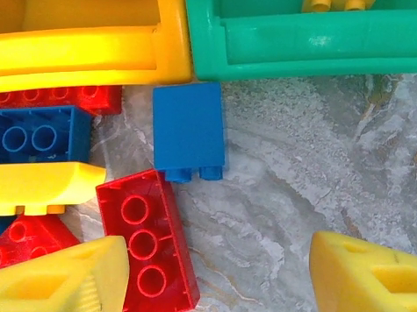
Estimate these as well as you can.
- From the wrist camera view, how far is the yellow container located at [65, 50] from the fingertips?
- ~12 cm
- For the hand to aim right at the green container located at [310, 42], up or down according to its camera?
- up
- how much left or right till im lined up with the green container located at [310, 42]
- right by 4 cm
